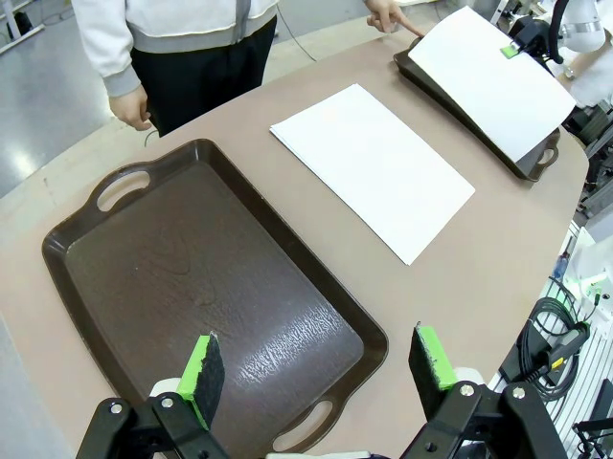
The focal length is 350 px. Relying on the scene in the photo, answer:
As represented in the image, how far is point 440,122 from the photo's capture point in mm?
611

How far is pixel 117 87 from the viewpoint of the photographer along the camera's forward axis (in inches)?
20.45

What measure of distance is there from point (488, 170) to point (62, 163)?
1782 millimetres

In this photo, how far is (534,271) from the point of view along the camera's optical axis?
505 millimetres

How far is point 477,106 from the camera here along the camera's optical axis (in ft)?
1.843

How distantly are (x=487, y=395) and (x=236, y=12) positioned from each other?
679mm

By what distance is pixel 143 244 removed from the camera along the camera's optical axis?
16.24 inches

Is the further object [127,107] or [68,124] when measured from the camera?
[68,124]

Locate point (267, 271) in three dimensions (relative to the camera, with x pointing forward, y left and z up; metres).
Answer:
(0.425, 0.046, -0.048)

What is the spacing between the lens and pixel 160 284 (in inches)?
15.58

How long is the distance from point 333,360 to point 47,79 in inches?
93.54

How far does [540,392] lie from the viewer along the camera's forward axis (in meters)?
0.539

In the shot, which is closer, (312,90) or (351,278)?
(351,278)

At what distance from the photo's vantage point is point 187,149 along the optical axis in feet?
1.515

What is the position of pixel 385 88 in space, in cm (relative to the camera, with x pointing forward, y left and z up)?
(62.4, -15.8, 28.1)

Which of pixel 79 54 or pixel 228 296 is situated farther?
pixel 79 54

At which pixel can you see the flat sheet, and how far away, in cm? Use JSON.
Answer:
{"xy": [374, 165], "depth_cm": 53.2}

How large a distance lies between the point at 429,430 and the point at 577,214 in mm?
2478
